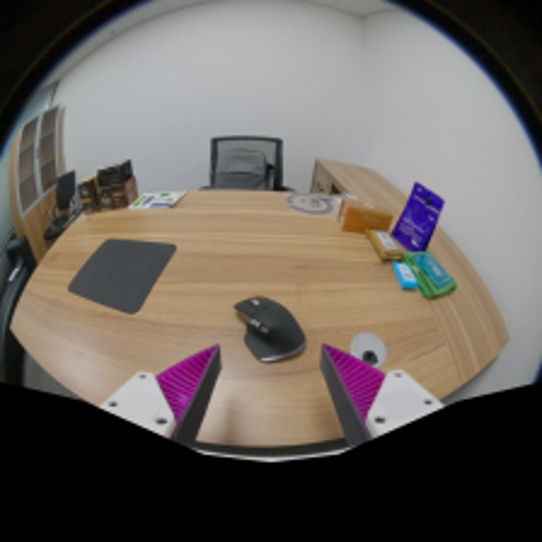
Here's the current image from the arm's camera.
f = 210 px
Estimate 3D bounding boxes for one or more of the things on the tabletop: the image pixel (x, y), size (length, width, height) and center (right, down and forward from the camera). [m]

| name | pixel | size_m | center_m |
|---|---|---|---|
| black computer mouse | [272, 332] | [0.097, 0.076, 0.045] | [-0.002, 0.083, 0.303] |

